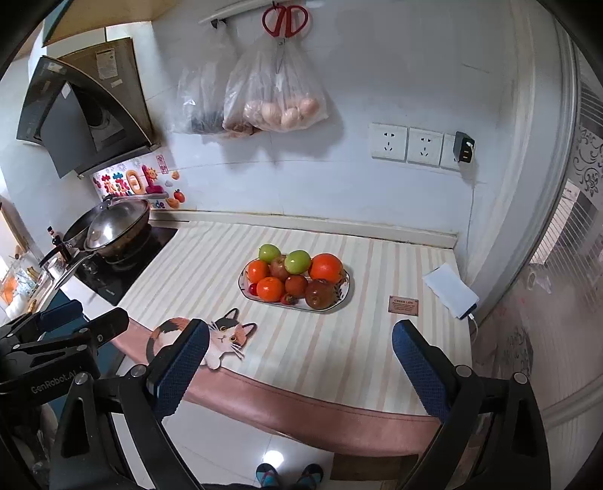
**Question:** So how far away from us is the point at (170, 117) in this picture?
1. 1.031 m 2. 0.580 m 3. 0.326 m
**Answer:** 2.

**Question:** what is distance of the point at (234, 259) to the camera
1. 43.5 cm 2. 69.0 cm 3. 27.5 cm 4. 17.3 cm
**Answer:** 2.

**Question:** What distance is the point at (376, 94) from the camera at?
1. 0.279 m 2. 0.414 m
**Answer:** 2.

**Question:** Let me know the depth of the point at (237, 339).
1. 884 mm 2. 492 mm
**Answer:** 2.

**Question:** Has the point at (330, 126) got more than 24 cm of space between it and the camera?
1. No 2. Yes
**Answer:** 2.

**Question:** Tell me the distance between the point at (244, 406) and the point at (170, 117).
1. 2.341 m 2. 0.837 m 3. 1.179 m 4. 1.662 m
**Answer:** 2.

